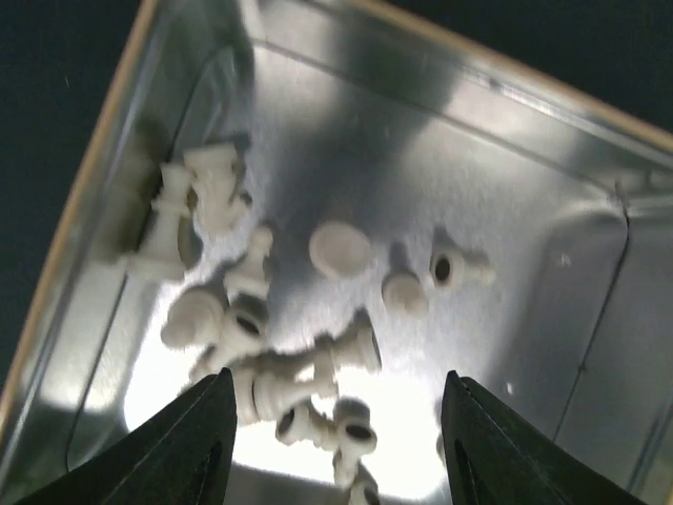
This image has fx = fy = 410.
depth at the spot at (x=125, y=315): 14.8 centimeters
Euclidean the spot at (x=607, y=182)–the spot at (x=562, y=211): 2.0 centimeters
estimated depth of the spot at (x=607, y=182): 16.1 centimeters
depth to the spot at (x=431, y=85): 13.5 centimeters
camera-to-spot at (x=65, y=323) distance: 11.4 centimeters
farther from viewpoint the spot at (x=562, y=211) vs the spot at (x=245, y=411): the spot at (x=562, y=211)
